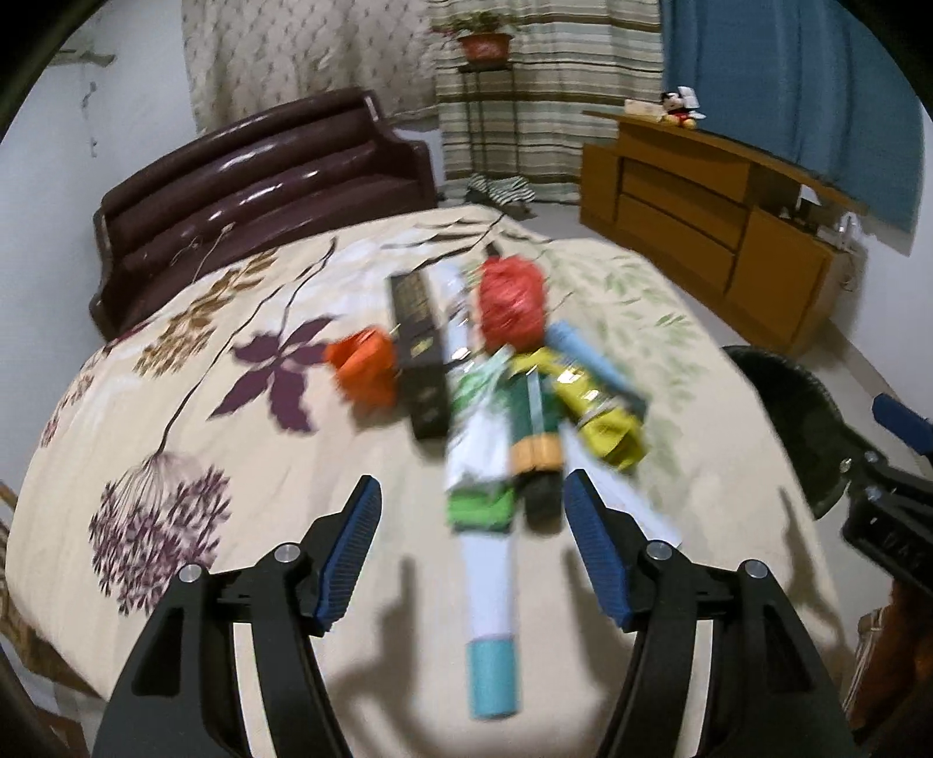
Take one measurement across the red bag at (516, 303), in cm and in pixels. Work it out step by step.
Real size: about 4.0 cm
Opposite edges: (479, 305), (545, 303)
Size in pixels = sqrt((545 - 479)^2 + (305 - 303)^2) = 66 px
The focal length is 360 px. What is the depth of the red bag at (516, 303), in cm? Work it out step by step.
Distance = focal length * real size / size in pixels = 360 * 4.0 / 66 = 21.8 cm
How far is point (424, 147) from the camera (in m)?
1.50
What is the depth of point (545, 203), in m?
2.06
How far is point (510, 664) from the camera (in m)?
0.10
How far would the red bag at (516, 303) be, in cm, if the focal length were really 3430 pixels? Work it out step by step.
Distance = focal length * real size / size in pixels = 3430 * 4.0 / 66 = 207.9 cm
